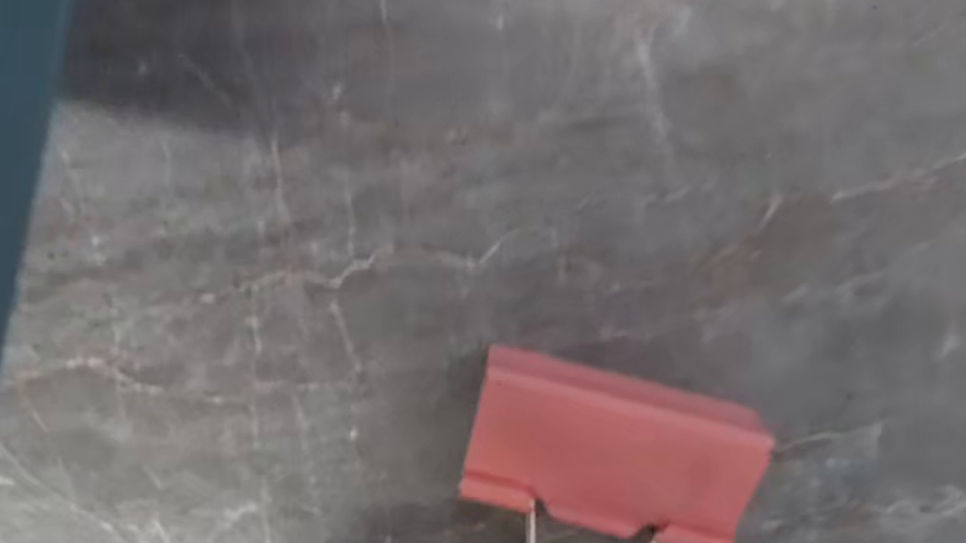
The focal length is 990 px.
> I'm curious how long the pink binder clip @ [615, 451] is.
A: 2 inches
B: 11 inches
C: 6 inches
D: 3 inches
A
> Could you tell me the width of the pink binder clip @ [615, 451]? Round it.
1 inch
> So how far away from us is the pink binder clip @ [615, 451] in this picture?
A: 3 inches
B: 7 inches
B
